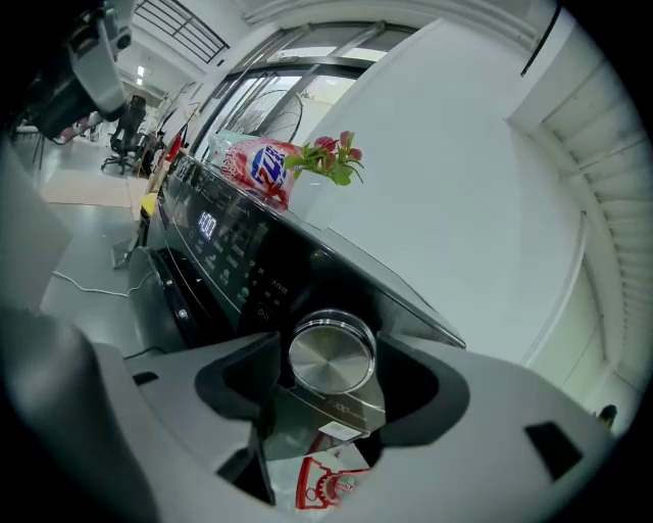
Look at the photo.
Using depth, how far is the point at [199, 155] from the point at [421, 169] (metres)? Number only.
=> 3.014
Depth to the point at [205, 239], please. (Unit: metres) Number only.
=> 0.143
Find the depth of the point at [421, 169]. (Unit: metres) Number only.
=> 0.712
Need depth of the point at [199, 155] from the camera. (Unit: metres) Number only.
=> 1.784
